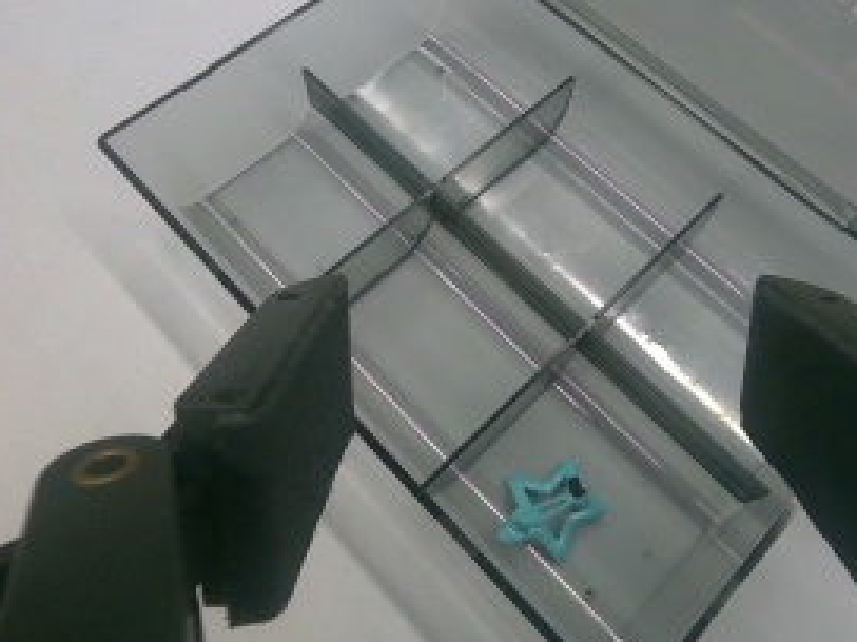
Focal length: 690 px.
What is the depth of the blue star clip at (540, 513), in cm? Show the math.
True size ≈ 2.5 cm
Opposite edges: (514, 542), (578, 472)
Apparent size = √((578 - 514)² + (542 - 472)²) = 95 px
Depth = focal length · true size / apparent size = 690 · 2.5 / 95 = 18.2 cm
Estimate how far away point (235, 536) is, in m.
0.07
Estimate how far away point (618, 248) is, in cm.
21.7
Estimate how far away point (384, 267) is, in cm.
20.7
